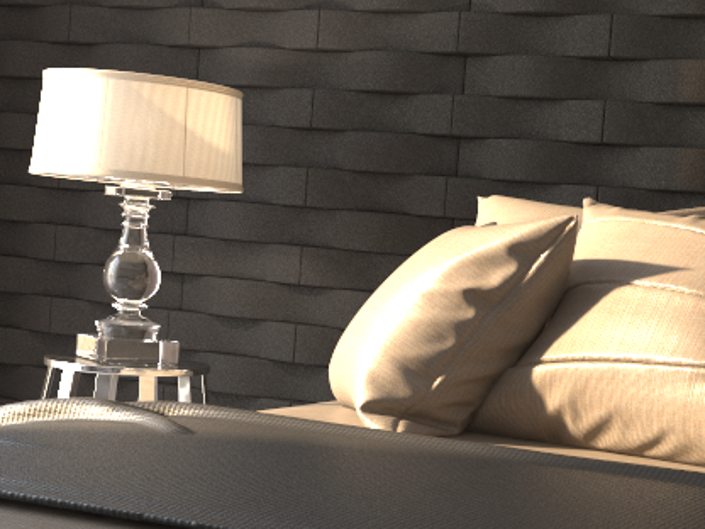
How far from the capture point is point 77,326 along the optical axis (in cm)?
426

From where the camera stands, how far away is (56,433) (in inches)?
83.6

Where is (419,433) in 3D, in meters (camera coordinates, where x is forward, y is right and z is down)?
(2.35, 0.11, 0.26)

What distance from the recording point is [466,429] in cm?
248

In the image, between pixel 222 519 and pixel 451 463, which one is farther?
pixel 451 463

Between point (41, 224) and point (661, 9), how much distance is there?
1.88 m

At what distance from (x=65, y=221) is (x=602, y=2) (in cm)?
168

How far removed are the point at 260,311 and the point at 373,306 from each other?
1.43m

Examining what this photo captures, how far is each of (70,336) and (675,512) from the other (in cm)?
285

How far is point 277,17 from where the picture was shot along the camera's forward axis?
3962mm

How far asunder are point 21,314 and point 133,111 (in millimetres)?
1248

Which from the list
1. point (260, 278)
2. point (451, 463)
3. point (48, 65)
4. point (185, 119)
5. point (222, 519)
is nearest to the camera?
point (222, 519)

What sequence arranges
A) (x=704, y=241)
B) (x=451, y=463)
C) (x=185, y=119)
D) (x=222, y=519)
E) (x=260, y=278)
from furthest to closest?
(x=260, y=278)
(x=185, y=119)
(x=704, y=241)
(x=451, y=463)
(x=222, y=519)

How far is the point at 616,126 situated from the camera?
3416 mm

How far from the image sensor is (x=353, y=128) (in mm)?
3817

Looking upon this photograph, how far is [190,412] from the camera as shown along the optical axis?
2340 millimetres

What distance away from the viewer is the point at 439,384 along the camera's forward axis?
238cm

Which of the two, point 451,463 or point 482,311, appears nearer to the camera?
point 451,463

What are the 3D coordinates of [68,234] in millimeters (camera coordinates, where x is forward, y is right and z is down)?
(4272, -759, -77)

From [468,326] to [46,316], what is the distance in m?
2.16

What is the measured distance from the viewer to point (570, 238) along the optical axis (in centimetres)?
237

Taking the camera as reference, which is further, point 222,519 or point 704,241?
point 704,241

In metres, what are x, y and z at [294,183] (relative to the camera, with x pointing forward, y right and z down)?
(3.89, -0.14, -0.20)
